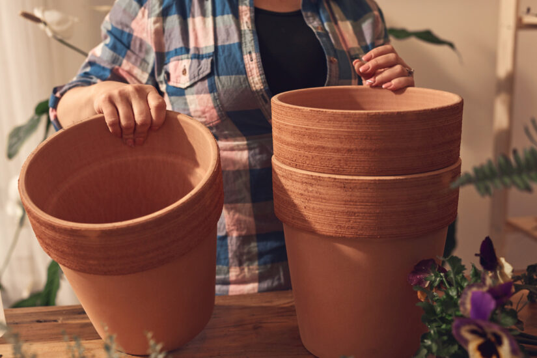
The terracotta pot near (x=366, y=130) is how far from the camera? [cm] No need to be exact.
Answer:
93 cm
